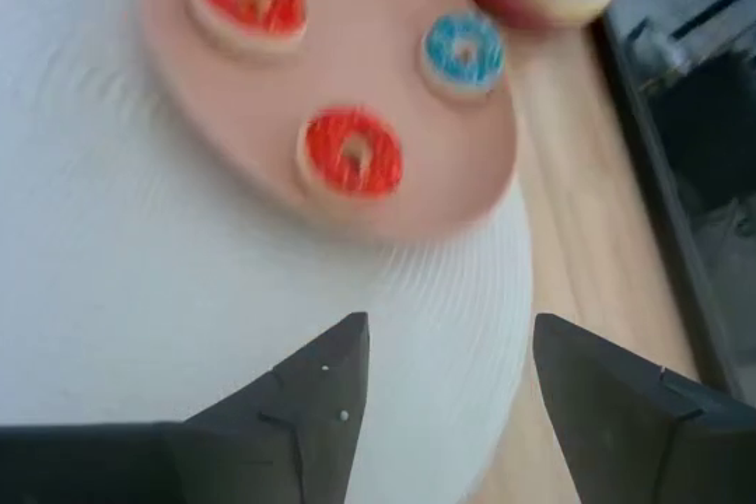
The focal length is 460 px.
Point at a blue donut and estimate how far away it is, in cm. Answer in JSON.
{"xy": [466, 28], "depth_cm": 25.7}
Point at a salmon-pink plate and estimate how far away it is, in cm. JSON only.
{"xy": [248, 100], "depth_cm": 19.1}
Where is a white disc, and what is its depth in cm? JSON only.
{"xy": [156, 284], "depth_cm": 15.5}
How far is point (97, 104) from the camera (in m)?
0.162
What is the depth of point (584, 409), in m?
0.083
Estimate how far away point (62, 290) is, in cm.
13.9
